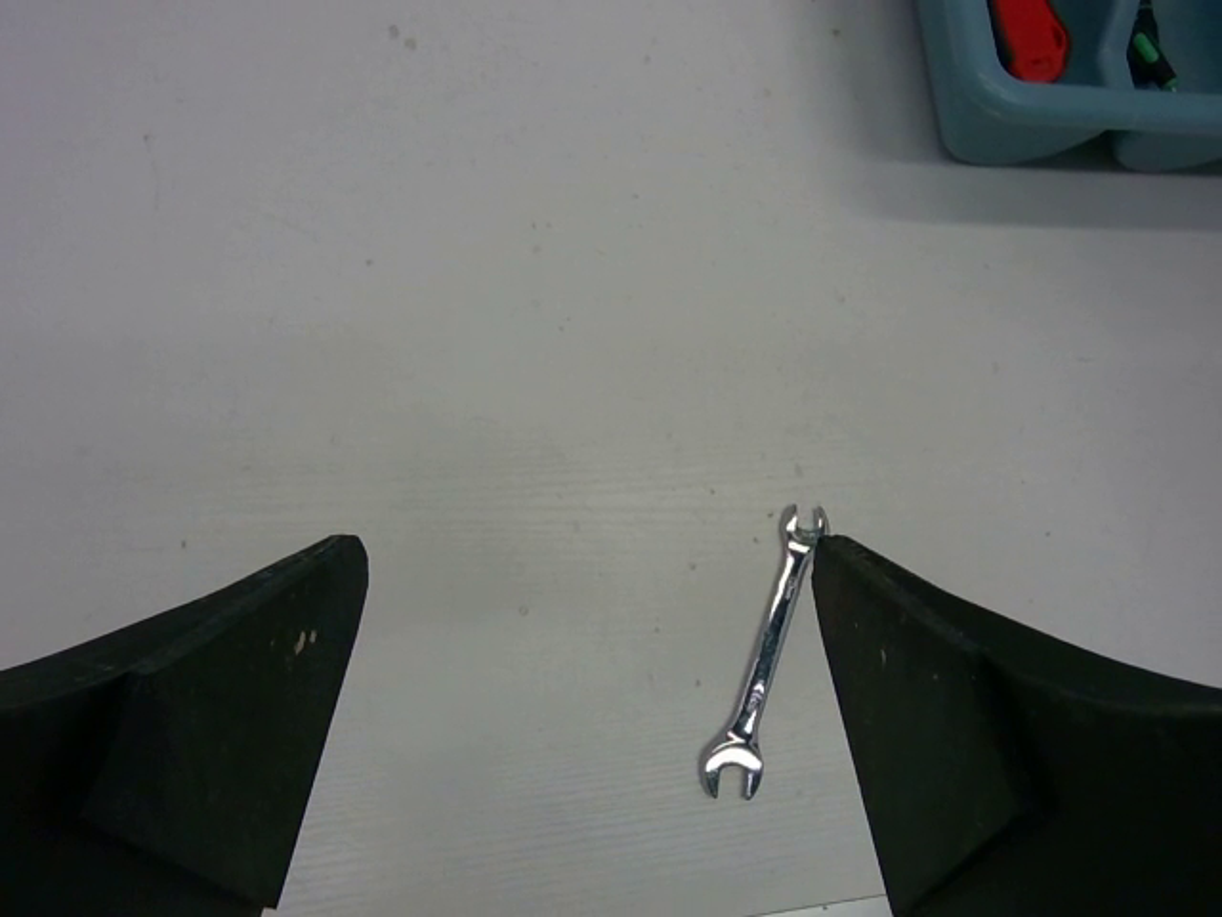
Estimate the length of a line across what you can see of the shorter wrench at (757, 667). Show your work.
Real size ≈ 12.3 cm
Edge pixels: (732, 764), (797, 521)
Size in the image = √((797 − 732)² + (764 − 521)²) = 252 px
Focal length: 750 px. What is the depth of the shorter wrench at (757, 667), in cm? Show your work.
Distance from the camera = focal length × real size / size in the image = 750 × 12.3 / 252 = 36.6 cm
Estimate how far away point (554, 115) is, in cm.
40.8
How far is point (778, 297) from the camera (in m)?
0.411
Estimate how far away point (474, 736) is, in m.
0.333
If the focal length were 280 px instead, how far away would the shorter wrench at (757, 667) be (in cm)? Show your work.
Distance from the camera = focal length × real size / size in the image = 280 × 12.3 / 252 = 13.7 cm
